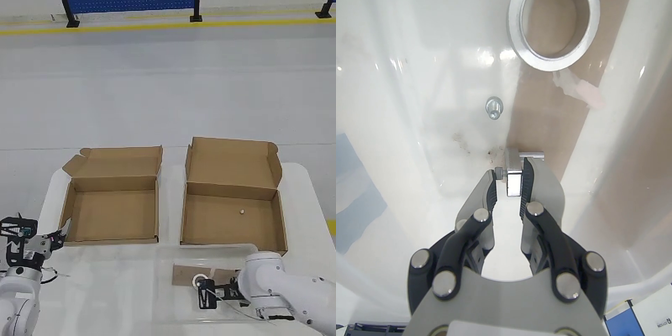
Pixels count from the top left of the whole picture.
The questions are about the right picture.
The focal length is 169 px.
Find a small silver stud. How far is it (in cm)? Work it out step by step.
Location: (493, 107)
Edges: (489, 97), (499, 117)
Apparent size = sqrt((499 - 489)^2 + (117 - 97)^2) = 22 px
Real size ≈ 1.6 cm
Depth = focal length * real size / apparent size = 169 * 1.6 / 22 = 12.3 cm
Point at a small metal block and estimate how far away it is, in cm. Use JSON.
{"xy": [514, 184], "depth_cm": 12.5}
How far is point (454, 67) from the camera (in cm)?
10.7
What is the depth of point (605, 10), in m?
0.10
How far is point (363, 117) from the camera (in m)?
0.12
